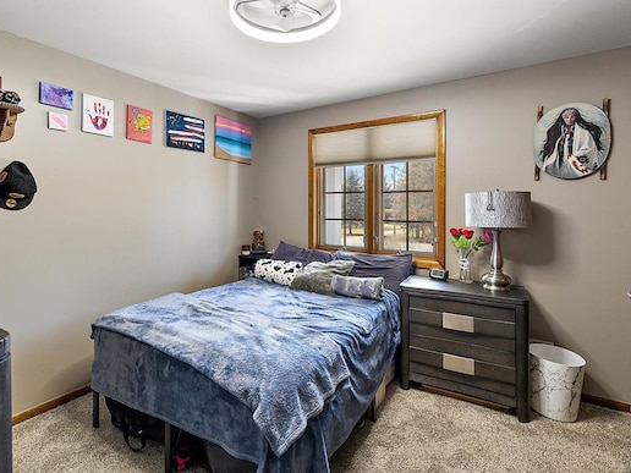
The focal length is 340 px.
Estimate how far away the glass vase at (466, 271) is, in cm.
282.2
